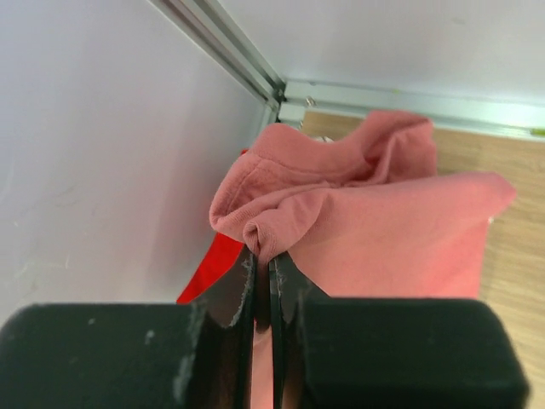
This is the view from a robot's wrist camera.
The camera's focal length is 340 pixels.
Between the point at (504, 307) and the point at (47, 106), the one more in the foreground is the point at (47, 106).
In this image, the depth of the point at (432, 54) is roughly 28.9 cm.
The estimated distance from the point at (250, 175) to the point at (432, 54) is 22.6 cm.
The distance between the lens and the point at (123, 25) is 24.7 cm.
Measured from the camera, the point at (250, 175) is 16.6 cm away.
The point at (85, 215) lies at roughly 25.9 cm from the camera.
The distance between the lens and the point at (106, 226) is 27.9 cm.
